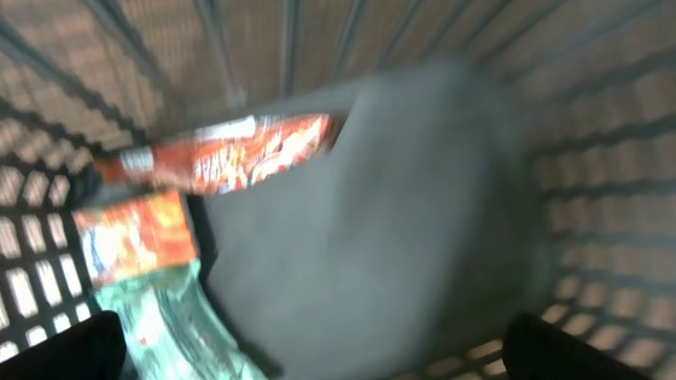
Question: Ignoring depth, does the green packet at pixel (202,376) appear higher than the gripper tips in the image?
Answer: No.

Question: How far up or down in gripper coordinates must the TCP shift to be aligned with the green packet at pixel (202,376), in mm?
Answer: 164 mm down.

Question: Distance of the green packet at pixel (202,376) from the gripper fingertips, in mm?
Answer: 218 mm.

